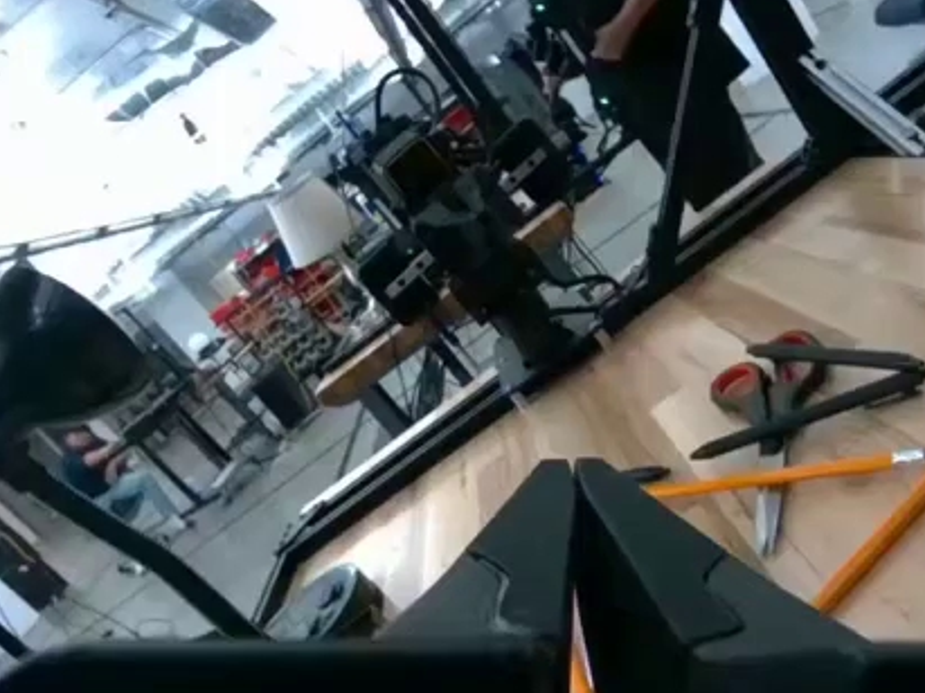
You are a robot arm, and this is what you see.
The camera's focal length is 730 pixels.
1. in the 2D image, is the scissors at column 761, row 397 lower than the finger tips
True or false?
False
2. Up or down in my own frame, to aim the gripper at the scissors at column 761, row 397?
Down
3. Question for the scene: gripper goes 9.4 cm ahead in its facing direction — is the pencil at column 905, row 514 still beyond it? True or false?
True
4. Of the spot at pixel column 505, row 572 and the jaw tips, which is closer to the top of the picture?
The jaw tips
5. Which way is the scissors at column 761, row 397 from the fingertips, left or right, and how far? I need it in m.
0.144 m to the right
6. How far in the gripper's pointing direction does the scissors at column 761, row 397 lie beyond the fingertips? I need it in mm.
336 mm
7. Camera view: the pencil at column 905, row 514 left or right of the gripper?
Right
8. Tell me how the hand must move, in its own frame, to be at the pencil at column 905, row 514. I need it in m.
0.161 m to the right, 0.114 m down and 0.184 m forward
